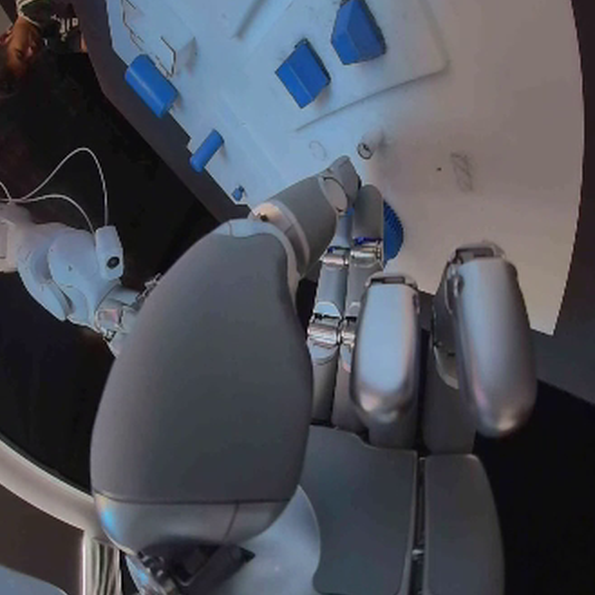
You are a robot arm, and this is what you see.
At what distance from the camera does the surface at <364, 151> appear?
~12.4 centimetres

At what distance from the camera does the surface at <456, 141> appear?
~9.7 centimetres

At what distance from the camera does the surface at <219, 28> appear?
~12.2 centimetres

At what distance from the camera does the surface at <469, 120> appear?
~8.4 centimetres

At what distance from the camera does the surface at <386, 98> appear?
~10.5 centimetres

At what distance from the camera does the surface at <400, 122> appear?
~11.1 centimetres

